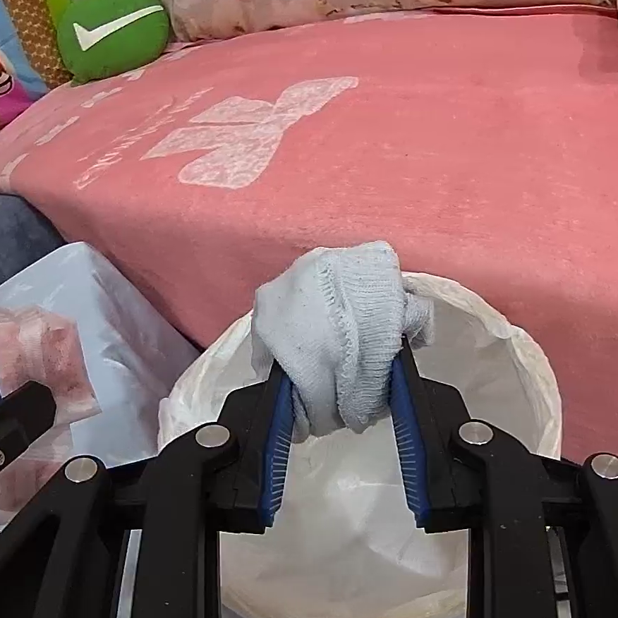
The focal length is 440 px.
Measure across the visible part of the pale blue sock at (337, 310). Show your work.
Real size ≈ 4.9 cm
Edges: (311, 251), (385, 415)
Size in the image = sqrt((385 - 311)^2 + (415 - 251)^2) = 180 px
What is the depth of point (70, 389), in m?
0.129
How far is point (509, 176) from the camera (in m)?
0.344
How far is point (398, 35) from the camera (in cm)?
68.8
